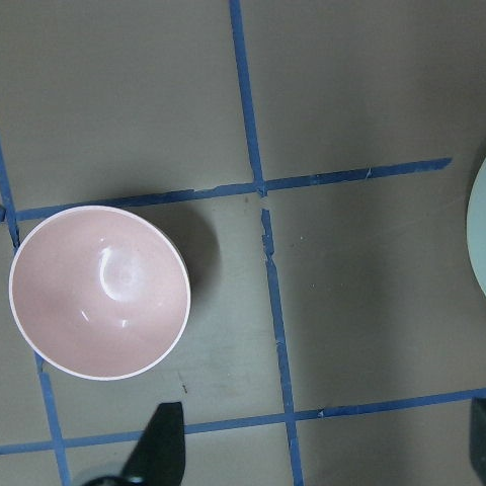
Tool tip moves 100mm along its heading. Still short of the pink bowl @ (100, 286) afterwards? Reply YES or NO.
Answer: YES.
Is the pink bowl @ (100, 286) located at the right of the gripper, in this picture? Reply YES or NO.
Answer: NO.
